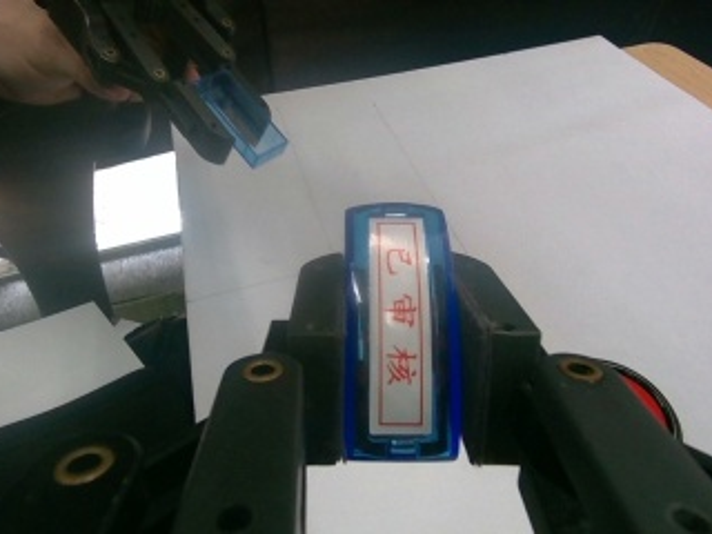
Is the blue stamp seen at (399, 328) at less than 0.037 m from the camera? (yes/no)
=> No.
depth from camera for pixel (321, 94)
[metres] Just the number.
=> 0.500
